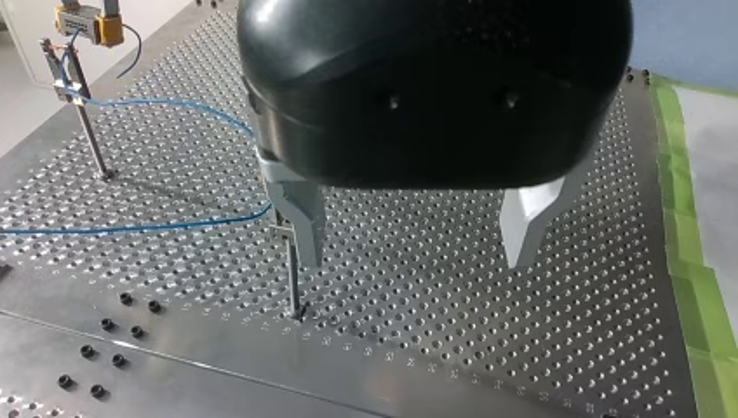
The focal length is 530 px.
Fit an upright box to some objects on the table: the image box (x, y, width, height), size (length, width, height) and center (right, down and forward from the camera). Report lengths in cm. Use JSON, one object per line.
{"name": "metal post", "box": [285, 239, 20, 80], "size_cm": [1.2, 1.0, 8.9], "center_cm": [-6.7, 6.8, 48.2]}

